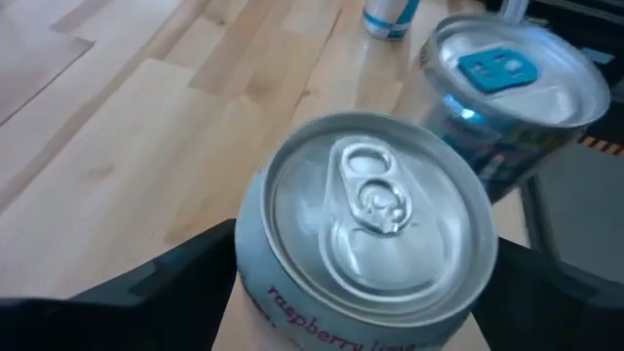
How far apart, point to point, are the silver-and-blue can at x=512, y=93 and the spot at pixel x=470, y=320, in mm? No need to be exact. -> 147
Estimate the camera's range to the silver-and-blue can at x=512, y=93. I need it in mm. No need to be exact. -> 87
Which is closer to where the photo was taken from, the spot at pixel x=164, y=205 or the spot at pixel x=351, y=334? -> spot at pixel x=351, y=334
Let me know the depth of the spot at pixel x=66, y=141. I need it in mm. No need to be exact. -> 207
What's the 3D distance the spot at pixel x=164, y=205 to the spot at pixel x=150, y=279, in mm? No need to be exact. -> 141
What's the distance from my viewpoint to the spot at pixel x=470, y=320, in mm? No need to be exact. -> 182
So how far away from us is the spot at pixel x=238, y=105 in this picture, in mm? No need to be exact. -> 248
